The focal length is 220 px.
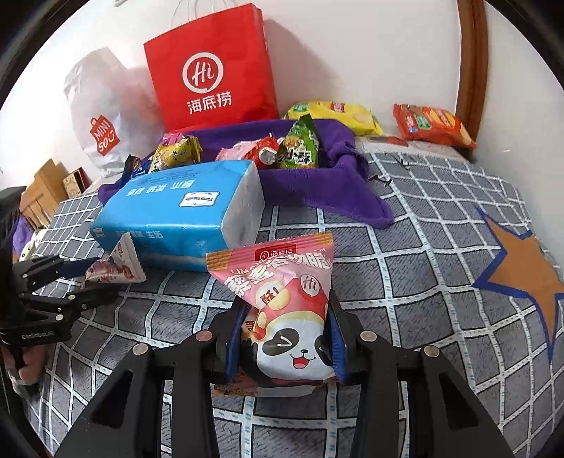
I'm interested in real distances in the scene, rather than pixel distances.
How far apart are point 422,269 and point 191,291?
0.175 m

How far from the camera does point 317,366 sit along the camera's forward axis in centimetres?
7.5

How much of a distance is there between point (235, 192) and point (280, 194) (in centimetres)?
6.8

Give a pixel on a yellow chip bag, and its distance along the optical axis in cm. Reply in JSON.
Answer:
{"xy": [335, 113], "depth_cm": 34.9}

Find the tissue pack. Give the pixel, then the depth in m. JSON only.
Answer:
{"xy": [183, 211], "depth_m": 0.130}

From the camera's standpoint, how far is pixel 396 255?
0.153m

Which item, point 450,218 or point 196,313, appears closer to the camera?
point 196,313

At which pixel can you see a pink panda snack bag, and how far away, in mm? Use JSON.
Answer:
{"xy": [286, 310], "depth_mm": 87}

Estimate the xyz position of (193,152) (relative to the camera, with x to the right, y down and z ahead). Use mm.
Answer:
(-108, -100, 218)

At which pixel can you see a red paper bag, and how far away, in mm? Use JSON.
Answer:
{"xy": [212, 70], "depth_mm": 284}

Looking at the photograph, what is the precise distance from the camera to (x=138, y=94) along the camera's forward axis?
0.310 meters

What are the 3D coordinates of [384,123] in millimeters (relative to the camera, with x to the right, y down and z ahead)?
(229, -276, 425)

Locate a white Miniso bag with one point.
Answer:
[102, 116]

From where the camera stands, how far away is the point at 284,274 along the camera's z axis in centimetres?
9.8

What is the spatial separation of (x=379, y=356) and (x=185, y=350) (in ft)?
0.237

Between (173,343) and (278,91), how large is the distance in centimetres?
48.9

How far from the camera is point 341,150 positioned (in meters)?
0.212

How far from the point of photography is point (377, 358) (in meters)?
0.065

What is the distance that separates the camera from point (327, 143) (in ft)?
0.930

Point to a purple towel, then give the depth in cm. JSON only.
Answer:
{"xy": [317, 187], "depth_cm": 19.0}

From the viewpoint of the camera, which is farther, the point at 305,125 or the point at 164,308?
the point at 305,125

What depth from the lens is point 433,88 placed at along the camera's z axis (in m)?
0.332

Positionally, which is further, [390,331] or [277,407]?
[390,331]
